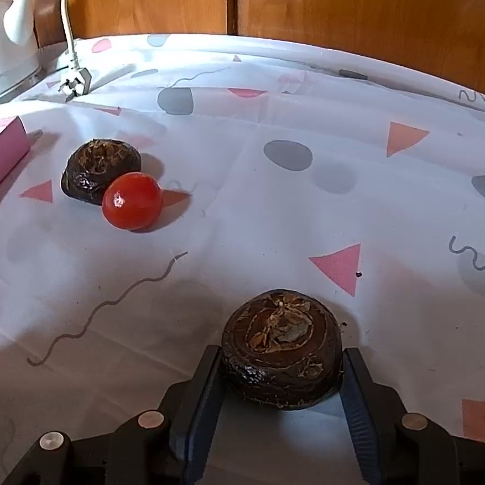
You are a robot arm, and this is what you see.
The dark brown wrinkled fruit at (281,347) is approximately 40 mm in width.
The photo places the dark brown wrinkled fruit at (281,347) at a depth of 103 mm.
